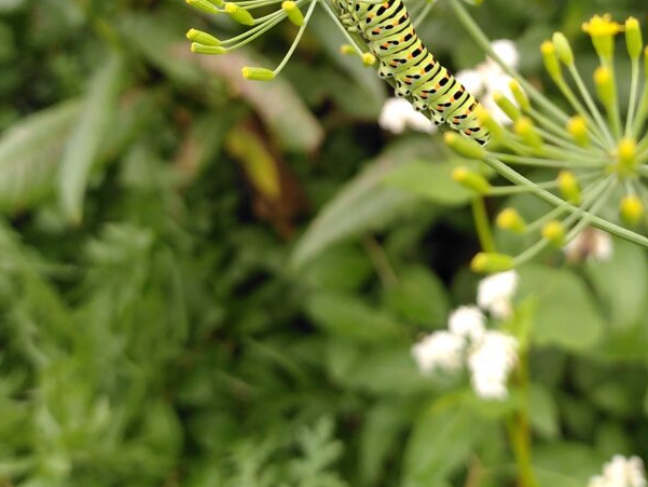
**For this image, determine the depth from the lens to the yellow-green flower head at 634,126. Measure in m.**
~0.143 m

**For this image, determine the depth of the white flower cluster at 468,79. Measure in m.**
~0.229 m

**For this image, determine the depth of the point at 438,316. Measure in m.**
~0.305 m

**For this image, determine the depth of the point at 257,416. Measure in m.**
~0.339 m

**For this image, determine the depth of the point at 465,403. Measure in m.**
~0.265 m

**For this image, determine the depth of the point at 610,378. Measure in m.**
~0.320 m

